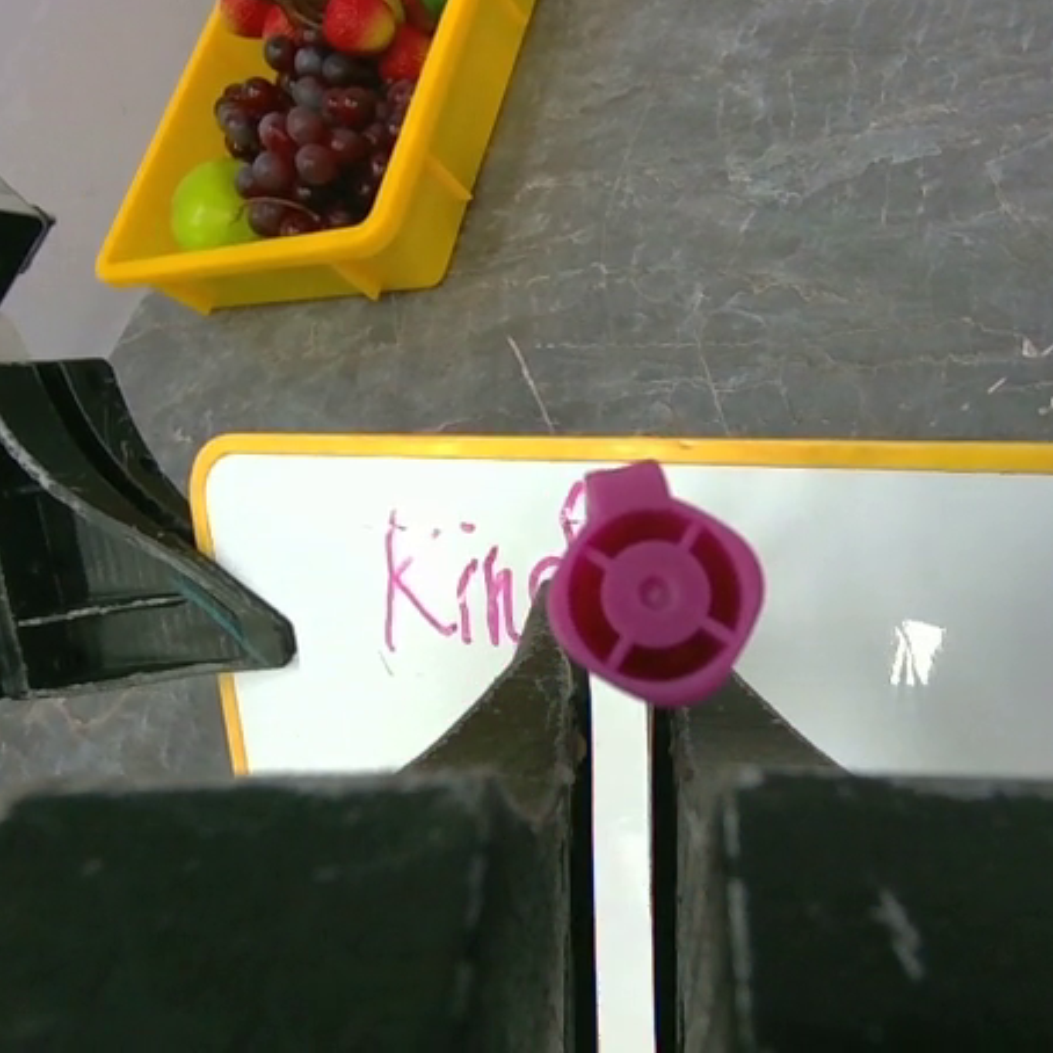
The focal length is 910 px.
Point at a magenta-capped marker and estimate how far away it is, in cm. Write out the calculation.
Position in the image: (659, 587)
Endpoints: (607, 678), (692, 508)
Size in the image = sqrt((692 - 607)**2 + (678 - 508)**2) = 190 px
Real size ~ 1.7 cm
Depth = focal length * real size / size in the image = 910 * 1.7 / 190 = 8.1 cm
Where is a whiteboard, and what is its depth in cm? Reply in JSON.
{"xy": [984, 611], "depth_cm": 17.8}
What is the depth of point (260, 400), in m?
0.527
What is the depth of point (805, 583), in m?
0.193
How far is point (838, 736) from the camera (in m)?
0.195
